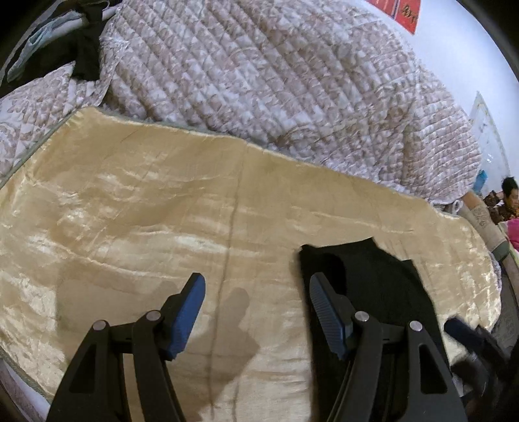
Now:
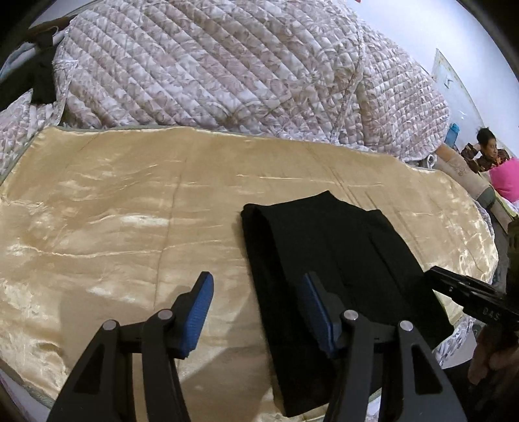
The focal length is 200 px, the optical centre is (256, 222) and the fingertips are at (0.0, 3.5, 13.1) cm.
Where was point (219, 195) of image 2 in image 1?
[276, 227]
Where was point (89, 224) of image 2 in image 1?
[134, 234]
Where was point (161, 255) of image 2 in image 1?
[220, 287]
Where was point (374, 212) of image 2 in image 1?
[406, 262]
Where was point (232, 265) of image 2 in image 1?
[290, 307]
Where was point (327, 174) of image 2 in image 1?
[369, 215]
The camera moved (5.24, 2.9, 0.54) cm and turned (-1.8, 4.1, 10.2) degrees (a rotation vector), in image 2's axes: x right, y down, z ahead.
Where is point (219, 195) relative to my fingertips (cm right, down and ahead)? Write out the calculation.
In image 1: (276, 227)
Lens distortion: small
Without the rotation = (276, 227) rotated by (1.8, -4.1, -10.2) degrees = (262, 218)
Parallax in x = 262 - 219 = 43 px
Pixels from centre = 262 - 256 = 6 px
Depth = (focal length · move right - pixels from centre · move ahead) / parallax = (200 · 5.24 - 6 · 0.54) / 43 = (1048 - 3.24) / 43 = 1044.76 / 43 = 24.3 cm
Right of the camera = (x - centre x) · depth / focal length = (219 - 256) · 24.3 / 200 = -4.5 cm
Down from the camera = (y - centre y) · depth / focal length = (195 - 222) · 24.3 / 200 = -3.3 cm
Offset = (right, down, depth) - fingertips = (-4.5, -3.3, 24.3) - (0.0, 3.5, 13.1) = (-4.5, -6.8, 11.2) cm
If I closed now, would that point be between the fingertips? no
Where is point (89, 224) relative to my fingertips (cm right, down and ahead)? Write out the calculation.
In image 1: (134, 234)
Lens distortion: too large to triangulate
Estimated depth ≈ 16.7 cm
Right of the camera ≈ -18.9 cm
Down from the camera ≈ 0.2 cm
Offset = (right, down, depth) - fingertips = (-18.9, 0.2, 16.7) - (0.0, 3.5, 13.1) = (-18.9, -3.3, 3.6) cm
If I closed now, would that point be between the fingertips? no
